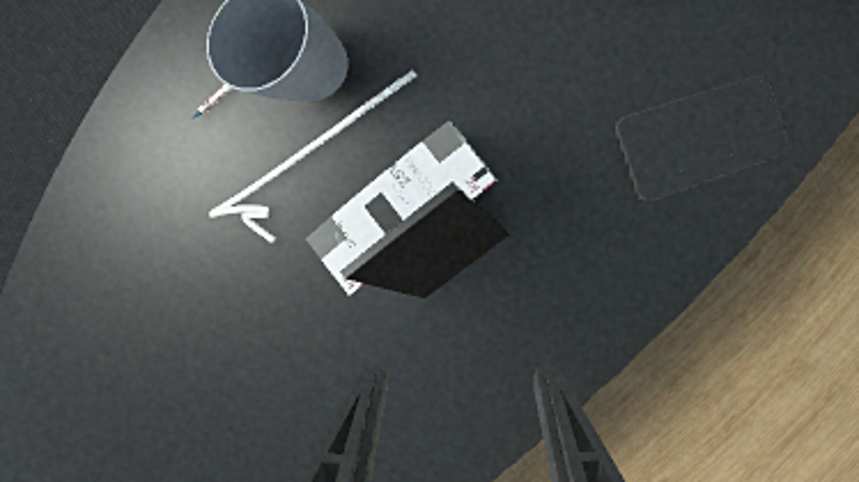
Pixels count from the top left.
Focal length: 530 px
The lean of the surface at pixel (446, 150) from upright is 90°.
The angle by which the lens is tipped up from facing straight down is 11°.
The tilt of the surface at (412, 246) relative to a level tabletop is 67°.
